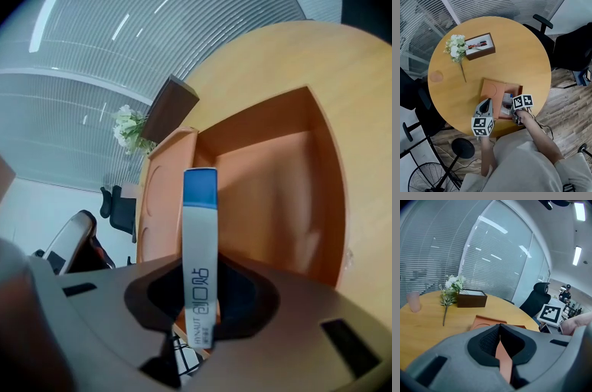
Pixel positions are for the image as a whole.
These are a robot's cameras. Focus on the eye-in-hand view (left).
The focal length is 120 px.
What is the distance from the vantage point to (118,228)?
1.110 m

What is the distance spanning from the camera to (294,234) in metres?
0.079

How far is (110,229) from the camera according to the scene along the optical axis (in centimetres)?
112.9

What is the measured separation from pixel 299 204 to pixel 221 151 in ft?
0.373

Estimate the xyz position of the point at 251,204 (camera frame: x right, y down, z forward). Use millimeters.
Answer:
(60, 10, 117)

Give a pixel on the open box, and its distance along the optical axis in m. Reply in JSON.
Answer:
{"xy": [278, 177], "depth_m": 0.098}

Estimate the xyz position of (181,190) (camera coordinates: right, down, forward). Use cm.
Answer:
(-1.4, -0.5, 11.5)

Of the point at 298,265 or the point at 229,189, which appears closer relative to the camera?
the point at 298,265

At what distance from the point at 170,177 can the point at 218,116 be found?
161 millimetres

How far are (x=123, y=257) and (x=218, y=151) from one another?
5.049 ft

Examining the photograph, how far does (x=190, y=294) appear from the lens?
7.7cm

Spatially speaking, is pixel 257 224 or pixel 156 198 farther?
pixel 156 198

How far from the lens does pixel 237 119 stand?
9.0cm

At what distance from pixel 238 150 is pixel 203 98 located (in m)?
0.238

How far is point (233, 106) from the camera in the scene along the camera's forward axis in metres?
0.168

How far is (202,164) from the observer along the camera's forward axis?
0.474ft

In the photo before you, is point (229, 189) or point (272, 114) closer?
point (272, 114)

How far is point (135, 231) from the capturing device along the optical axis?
57.6cm
